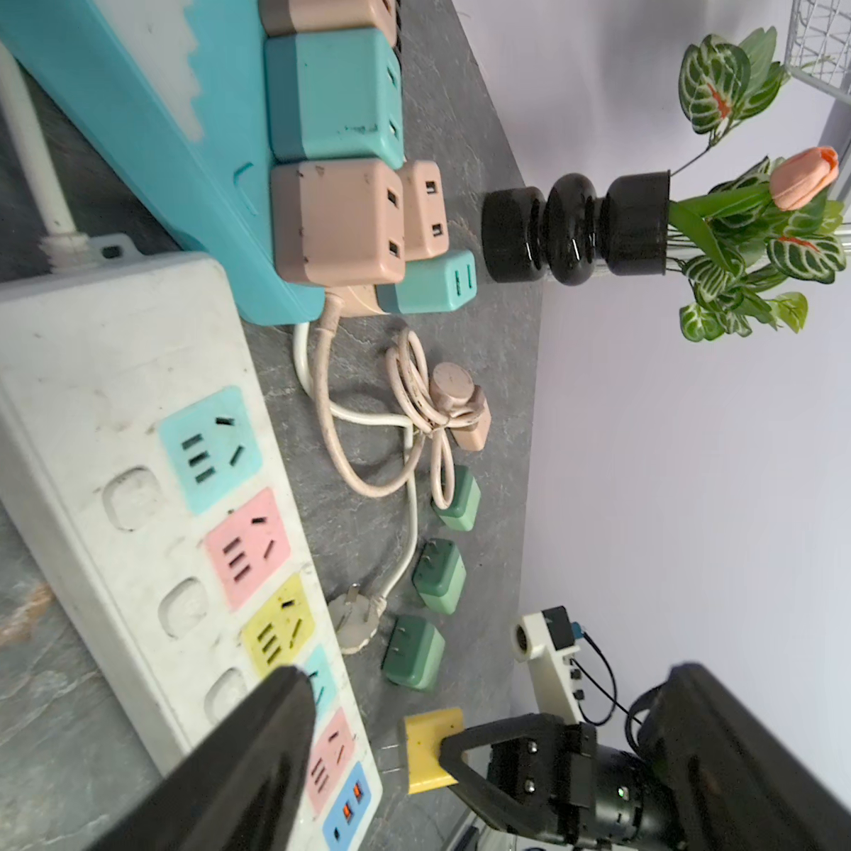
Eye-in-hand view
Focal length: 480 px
Q1. From the camera's perspective, should a hand pushing the white power strip sideways away from the gripper start on its left or right side?
A1. right

Q2. If a torch held at the camera lights two identical objects, which ends up lit more weakly, the white power strip or the yellow plug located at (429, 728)?
A2. the yellow plug

Q3. The arm nudges the yellow plug directly toward the white power strip. In which image direction does the yellow plug move, left or right?
A3. left

Q4. To stretch a string straight from the camera to one object, which needs the longer string, the white power strip or the yellow plug?
A4. the yellow plug

